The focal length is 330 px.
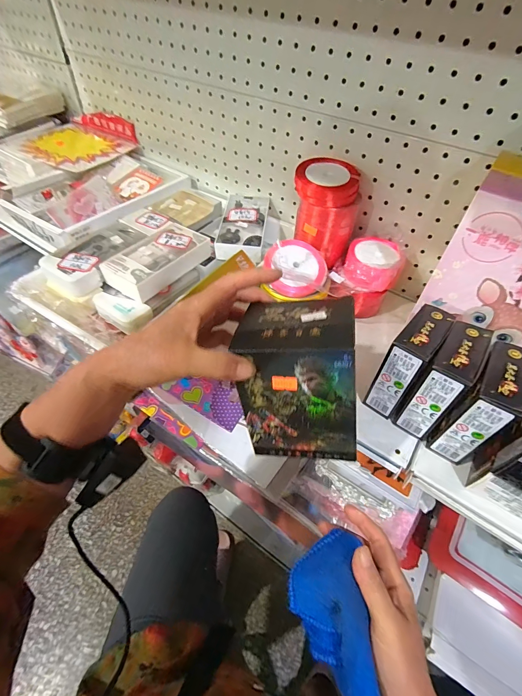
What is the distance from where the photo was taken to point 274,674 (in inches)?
33.00

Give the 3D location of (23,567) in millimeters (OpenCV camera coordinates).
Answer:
(-204, 188, 283)

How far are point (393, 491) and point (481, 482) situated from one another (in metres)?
0.244

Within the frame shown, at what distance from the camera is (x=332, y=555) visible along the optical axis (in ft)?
1.050

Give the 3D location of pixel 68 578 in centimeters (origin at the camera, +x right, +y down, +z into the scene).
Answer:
(-54.7, 65.4, 93.7)

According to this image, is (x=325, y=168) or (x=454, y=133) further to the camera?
(x=325, y=168)

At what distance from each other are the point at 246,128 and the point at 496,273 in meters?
0.428

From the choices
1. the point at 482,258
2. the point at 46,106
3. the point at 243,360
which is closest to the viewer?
the point at 243,360

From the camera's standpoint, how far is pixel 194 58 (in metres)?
0.505

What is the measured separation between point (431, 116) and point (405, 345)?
0.282 m

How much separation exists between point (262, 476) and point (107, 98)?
0.800 metres

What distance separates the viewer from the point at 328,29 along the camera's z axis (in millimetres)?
393

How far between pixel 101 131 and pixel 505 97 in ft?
2.389

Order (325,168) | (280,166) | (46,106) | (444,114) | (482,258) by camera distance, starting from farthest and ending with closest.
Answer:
(46,106) → (280,166) → (325,168) → (444,114) → (482,258)

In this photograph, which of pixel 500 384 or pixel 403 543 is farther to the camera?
pixel 403 543

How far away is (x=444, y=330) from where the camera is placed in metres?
0.335

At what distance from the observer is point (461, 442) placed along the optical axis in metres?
0.333

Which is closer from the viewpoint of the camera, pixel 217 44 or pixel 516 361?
pixel 516 361

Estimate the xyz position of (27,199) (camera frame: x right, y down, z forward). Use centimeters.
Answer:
(-41.8, -26.5, 58.9)

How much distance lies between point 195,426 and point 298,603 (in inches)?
15.22

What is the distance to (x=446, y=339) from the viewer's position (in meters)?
0.327

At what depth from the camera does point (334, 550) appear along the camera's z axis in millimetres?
324

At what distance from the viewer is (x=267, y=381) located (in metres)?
0.278
